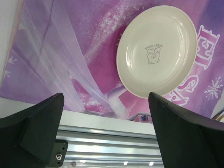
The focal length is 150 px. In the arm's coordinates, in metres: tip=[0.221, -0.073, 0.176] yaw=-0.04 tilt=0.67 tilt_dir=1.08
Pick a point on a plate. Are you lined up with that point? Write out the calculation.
Plate: pixel (156, 56)
Going straight down, the gripper lands at: (80, 66)
Offset right in the picture ≈ 0.174 m
Offset up in the picture ≈ 0.013 m
Picture right, in the arm's axes = (cos(yaw), sin(yaw)) = (cos(-0.04), sin(-0.04)) = (0.999, -0.040)
Picture up, in the arm's axes = (-sin(yaw), cos(yaw)) = (0.040, 0.999)
Move = offset right · picture right + offset up · picture up = 0.174 · (0.999, -0.040) + 0.013 · (0.040, 0.999) = (0.174, 0.006) m
New position = tip + move = (0.221, -0.073) + (0.174, 0.006) = (0.395, -0.067) m
Distance to move = √(0.174² + 0.006²) = 0.174 m
Lined up (within 0.02 m)? 0.174 ≥ 0.02, so no
